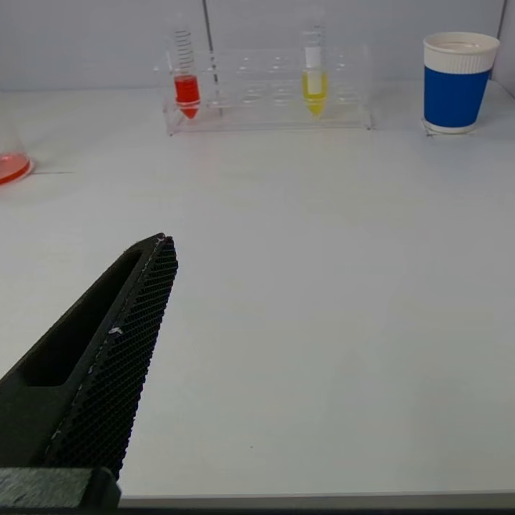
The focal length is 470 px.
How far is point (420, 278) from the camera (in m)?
0.33
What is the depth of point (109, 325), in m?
0.09
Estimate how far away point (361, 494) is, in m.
0.21
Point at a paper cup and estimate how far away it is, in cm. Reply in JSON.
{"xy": [462, 59], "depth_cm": 46.0}
